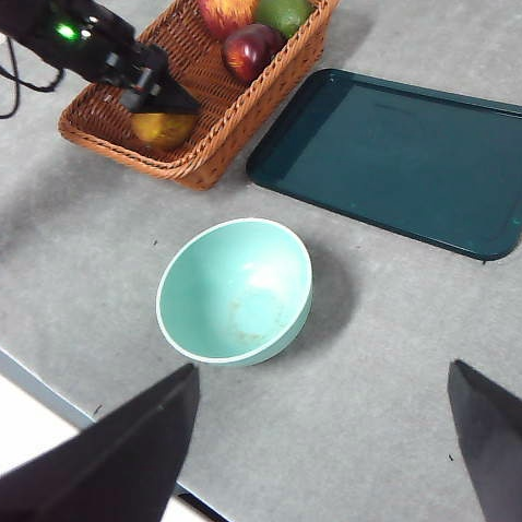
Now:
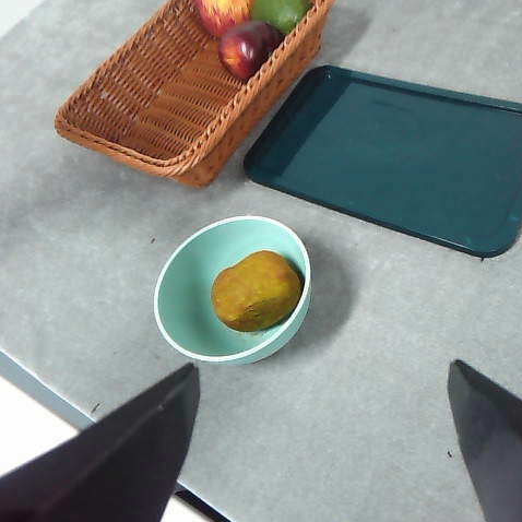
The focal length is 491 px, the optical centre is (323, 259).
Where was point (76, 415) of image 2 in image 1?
[77, 415]
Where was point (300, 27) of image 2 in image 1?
[303, 30]
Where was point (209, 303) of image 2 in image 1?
[210, 305]
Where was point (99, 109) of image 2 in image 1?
[103, 112]
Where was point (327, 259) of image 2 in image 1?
[328, 262]
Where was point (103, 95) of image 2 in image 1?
[106, 98]
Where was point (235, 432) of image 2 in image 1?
[236, 435]
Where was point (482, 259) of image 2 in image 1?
[484, 262]
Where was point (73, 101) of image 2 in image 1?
[77, 103]
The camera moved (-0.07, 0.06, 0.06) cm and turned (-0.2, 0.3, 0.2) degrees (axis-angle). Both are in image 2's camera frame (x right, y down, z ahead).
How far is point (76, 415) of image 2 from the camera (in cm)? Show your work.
Match in image 1: (77, 415)
Lens distortion: small
With the camera's turn undone = (77, 415) rotated by (0.2, -0.3, -0.2) degrees = (75, 414)
Shift in x = 75 - 76 = -1 px, too small to triangulate
Estimated depth ~ 39.8 cm
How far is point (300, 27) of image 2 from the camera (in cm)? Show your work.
Match in image 1: (303, 30)
Lens distortion: small
With the camera's turn undone = (303, 30) rotated by (0.2, -0.3, -0.2) degrees = (300, 28)
Shift in y = 28 - 27 = 1 px, too small to triangulate
Estimated depth ~ 48.6 cm
